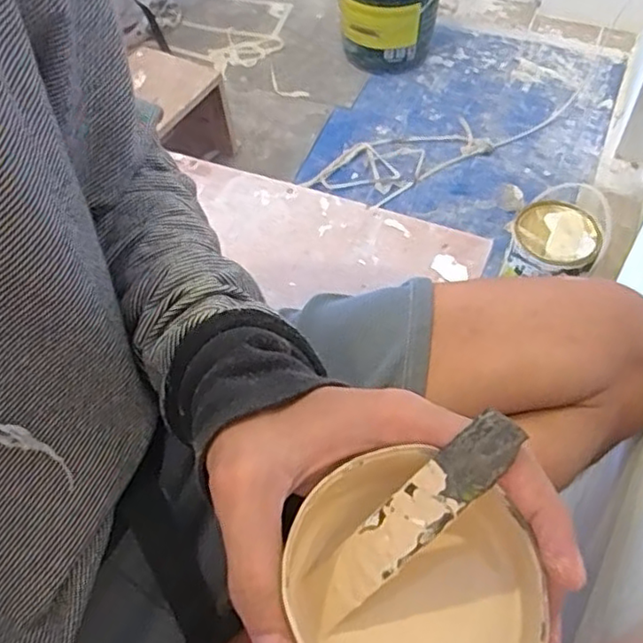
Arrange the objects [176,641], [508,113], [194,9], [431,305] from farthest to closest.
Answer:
[194,9]
[508,113]
[431,305]
[176,641]

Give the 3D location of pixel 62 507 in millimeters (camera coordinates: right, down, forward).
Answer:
(-129, 92, 329)

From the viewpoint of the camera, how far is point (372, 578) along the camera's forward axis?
227 mm

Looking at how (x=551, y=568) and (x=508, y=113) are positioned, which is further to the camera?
(x=508, y=113)

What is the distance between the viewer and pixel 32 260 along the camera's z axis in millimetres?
269

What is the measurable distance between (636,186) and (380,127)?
622 mm

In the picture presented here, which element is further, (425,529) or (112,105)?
(112,105)

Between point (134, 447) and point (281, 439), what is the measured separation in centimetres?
14.2

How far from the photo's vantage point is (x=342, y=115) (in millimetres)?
1659

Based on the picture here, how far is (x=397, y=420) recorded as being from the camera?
0.778 feet

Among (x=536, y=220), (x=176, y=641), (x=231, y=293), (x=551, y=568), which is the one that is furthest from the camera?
(x=536, y=220)

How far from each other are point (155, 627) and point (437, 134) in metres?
1.396

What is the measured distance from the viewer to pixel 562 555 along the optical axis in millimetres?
203

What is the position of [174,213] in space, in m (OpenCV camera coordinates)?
(-0.081, -0.060, 0.355)

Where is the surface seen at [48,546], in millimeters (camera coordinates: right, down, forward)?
(-135, 111, 328)

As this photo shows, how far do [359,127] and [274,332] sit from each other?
141.4 cm

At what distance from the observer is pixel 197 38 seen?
6.123 ft

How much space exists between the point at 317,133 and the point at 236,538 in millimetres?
1492

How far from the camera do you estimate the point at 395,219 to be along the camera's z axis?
0.700 meters

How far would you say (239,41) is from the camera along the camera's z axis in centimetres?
182.2

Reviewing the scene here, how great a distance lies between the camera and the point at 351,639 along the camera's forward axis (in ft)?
0.755

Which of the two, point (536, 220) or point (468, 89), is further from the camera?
point (468, 89)

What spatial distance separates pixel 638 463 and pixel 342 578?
351 millimetres
